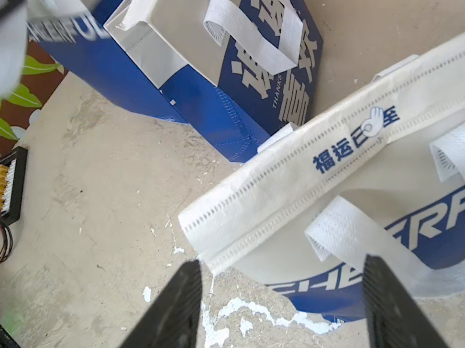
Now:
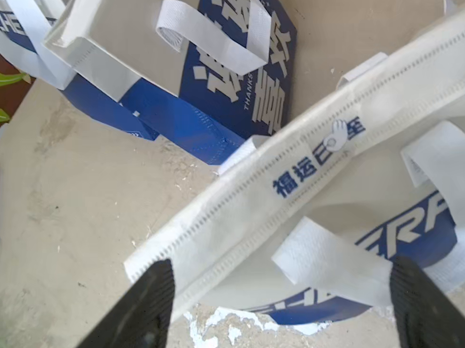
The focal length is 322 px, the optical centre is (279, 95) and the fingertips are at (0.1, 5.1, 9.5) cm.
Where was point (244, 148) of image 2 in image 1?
[282, 131]
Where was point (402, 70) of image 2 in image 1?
[438, 66]
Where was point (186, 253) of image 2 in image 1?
[233, 212]
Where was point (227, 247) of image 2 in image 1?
[269, 212]
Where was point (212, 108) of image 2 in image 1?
[245, 102]
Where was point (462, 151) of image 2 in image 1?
out of view
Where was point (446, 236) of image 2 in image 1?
out of view
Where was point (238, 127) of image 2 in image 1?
[265, 123]
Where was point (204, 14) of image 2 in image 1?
[245, 13]
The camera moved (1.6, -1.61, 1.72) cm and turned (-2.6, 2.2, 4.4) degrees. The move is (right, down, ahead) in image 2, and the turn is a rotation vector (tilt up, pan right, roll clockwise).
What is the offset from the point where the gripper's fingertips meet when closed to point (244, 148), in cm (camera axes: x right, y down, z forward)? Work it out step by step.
Match in image 1: (282, 131)
Lens distortion: small
Without the rotation = (282, 131) rotated by (2.6, -2.2, -4.4) degrees = (272, 116)
Shift in y = 116 - 148 = -32 px
Pixels from centre = 116 - 95 = 21 px
Depth = (focal length * move down - pixels from centre * move ahead) / shift = (322 * (-1.61) - 21 * 1.72) / (-32) = (-518.42 - 36.12) / (-32) = -554.54 / (-32) = 17.3 cm
Right of the camera = (x - centre x) * depth / focal length = (244 - 279) * 17.3 / 322 = -1.9 cm
Down from the camera = (y - centre y) * depth / focal length = (148 - 95) * 17.3 / 322 = 2.8 cm
Offset = (right, down, depth) - fingertips = (-1.9, 2.8, 17.3) - (0.1, 5.1, 9.5) = (-2.0, -2.3, 7.8) cm
Between the fingers? no
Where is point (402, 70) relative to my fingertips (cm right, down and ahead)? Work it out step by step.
Match in image 1: (438, 66)
Lens distortion: small
Without the rotation = (438, 66) rotated by (2.6, -2.2, -4.4) degrees = (421, 40)
Shift in y = 40 - 70 = -30 px
Pixels from centre = 40 - 95 = -55 px
Depth = (focal length * move down - pixels from centre * move ahead) / shift = (322 * (-1.61) - (-55) * 1.72) / (-30) = (-518.42 - (-94.6)) / (-30) = -423.82 / (-30) = 14.1 cm
Right of the camera = (x - centre x) * depth / focal length = (402 - 279) * 14.1 / 322 = 5.4 cm
Down from the camera = (y - centre y) * depth / focal length = (70 - 95) * 14.1 / 322 = -1.1 cm
Offset = (right, down, depth) - fingertips = (5.4, -1.1, 14.1) - (0.1, 5.1, 9.5) = (5.3, -6.2, 4.6) cm
Between the fingers? no
